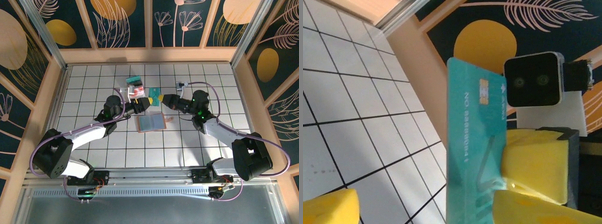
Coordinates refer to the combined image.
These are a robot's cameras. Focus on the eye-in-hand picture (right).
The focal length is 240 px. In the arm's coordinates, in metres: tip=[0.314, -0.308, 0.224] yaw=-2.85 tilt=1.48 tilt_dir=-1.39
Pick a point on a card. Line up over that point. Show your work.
Card: at (473, 161)
Going straight down, the gripper lands at: (424, 201)
Error right in the picture ≈ 0.004 m
Error up in the picture ≈ 0.011 m
Picture right, in the arm's axes = (cos(yaw), sin(yaw)) = (cos(-2.85), sin(-2.85)) = (-0.958, -0.287)
Picture up, in the arm's axes = (-sin(yaw), cos(yaw)) = (0.287, -0.958)
Move = error right × picture right + error up × picture up = 0.004 × (-0.958, -0.287) + 0.011 × (0.287, -0.958) = (-0.001, -0.012) m
Target = tip + move = (0.314, -0.308) + (-0.001, -0.012) = (0.313, -0.320) m
Distance to move = √((-0.001)² + (-0.012)²) = 0.012 m
Already lined up (within 0.02 m)? 0.012 < 0.02, so yes
